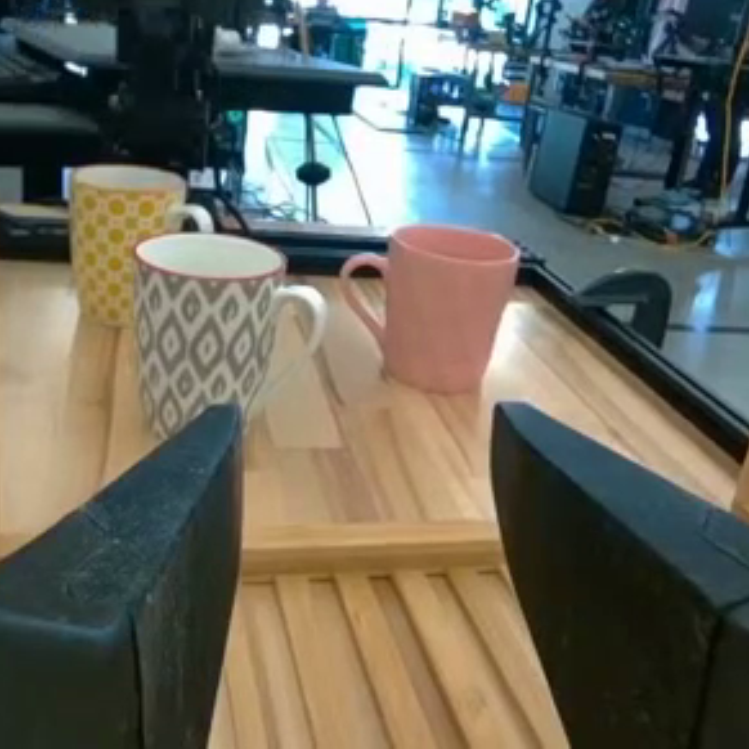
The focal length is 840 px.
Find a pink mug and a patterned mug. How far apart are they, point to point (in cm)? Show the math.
Pink mug: at (446, 305), depth: about 55.6 cm
Patterned mug: at (207, 333), depth: about 44.4 cm
Offset in the image plane: about 14.8 cm
Depth offset = 55.6 - 44.4 = 11.2 cm
Total distance = sqrt(offset in the image plane^2 + depth offset^2) = sqrt(14.8^2 + 11.2^2) = 18.6 cm
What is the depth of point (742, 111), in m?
4.47
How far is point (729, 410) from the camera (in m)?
0.56
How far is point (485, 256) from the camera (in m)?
0.62
